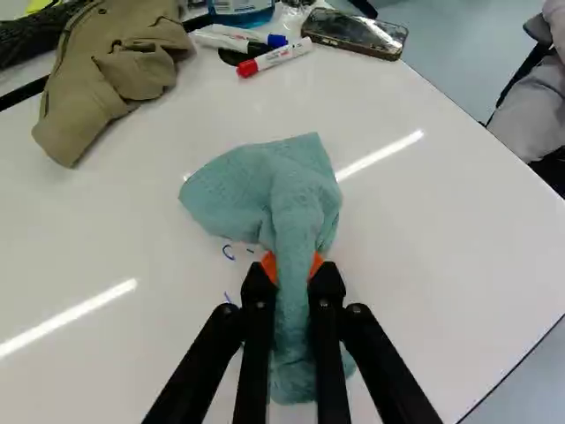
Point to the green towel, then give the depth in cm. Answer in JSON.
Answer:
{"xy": [305, 190], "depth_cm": 14.7}

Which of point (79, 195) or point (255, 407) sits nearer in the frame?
point (255, 407)

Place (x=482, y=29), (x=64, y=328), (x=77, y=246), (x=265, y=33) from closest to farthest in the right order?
(x=64, y=328), (x=77, y=246), (x=265, y=33), (x=482, y=29)

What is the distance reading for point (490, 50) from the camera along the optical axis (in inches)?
61.32

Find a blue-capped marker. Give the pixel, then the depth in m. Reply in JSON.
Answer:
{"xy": [250, 36], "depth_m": 0.313}

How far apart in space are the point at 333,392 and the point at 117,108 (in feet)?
1.21

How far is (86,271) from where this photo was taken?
206 mm

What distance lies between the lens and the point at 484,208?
22.8 cm

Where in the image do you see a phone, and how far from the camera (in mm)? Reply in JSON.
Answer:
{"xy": [355, 34], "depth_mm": 324}

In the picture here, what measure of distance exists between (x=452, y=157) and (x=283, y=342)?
0.28m

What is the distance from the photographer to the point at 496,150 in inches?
10.10

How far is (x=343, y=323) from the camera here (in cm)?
11.9

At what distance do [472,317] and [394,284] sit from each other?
0.07 meters

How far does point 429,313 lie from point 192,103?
372 millimetres

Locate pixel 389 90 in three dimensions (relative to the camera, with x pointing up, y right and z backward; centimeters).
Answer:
(18.3, 14.0, -29.4)

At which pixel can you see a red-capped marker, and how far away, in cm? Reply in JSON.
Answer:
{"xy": [280, 56], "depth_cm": 30.4}

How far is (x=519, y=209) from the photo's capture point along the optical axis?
0.745ft

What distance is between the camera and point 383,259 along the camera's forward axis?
0.685 feet

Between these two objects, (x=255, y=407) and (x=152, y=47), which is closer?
(x=255, y=407)

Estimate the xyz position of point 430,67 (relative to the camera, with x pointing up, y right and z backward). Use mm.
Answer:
(1097, 1006, -1486)

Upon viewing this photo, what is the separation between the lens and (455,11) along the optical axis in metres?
1.76
